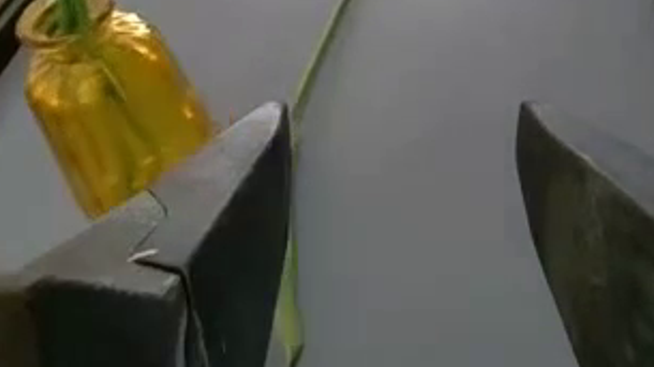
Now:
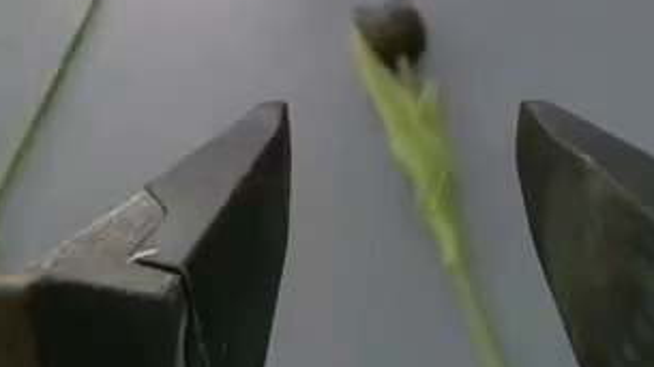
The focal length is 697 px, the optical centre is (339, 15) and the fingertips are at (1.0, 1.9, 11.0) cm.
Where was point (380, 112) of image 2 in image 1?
out of view
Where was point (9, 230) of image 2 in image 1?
[314, 126]
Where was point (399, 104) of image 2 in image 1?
out of view
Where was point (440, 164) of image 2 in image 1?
out of view
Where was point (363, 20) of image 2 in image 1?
out of view
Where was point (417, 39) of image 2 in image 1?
out of view
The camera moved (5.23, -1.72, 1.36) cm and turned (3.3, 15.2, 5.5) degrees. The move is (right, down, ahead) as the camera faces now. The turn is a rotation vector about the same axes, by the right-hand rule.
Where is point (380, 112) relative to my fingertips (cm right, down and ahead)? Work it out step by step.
In image 1: out of view, so can't triangulate
Depth by eye ~ 32.5 cm
Right of the camera = (x - centre x) * depth / focal length = (380 - 339) * 32.5 / 697 = 1.9 cm
Down from the camera = (y - centre y) * depth / focal length = (112 - 15) * 32.5 / 697 = 4.5 cm
Offset = (right, down, depth) - fingertips = (1.9, 4.5, 32.5) - (1.0, 1.9, 11.0) = (0.9, 2.6, 21.5) cm
Would the fingertips close on that exact spot? no
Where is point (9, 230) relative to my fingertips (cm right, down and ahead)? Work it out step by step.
In image 1: (314, 126)
Lens distortion: small
Corrected for the turn = (314, 126) rotated by (-3.3, -15.2, -5.5) degrees = (135, 185)
Disparity in x = 135 - 9 = 126 px
Pixels from centre = 135 - 339 = -204 px
Depth = (focal length * move right - pixels from centre * move ahead) / disparity = (697 * 5.23 - (-204) * 1.36) / 126 = (3645.31 - (-277.44)) / 126 = 3922.75 / 126 = 31.1 cm
Right of the camera = (x - centre x) * depth / focal length = (9 - 339) * 31.1 / 697 = -14.7 cm
Down from the camera = (y - centre y) * depth / focal length = (230 - 15) * 31.1 / 697 = 9.6 cm
Offset = (right, down, depth) - fingertips = (-14.7, 9.6, 31.1) - (1.0, 1.9, 11.0) = (-15.7, 7.7, 20.1) cm
Would the fingertips close on that exact spot? no
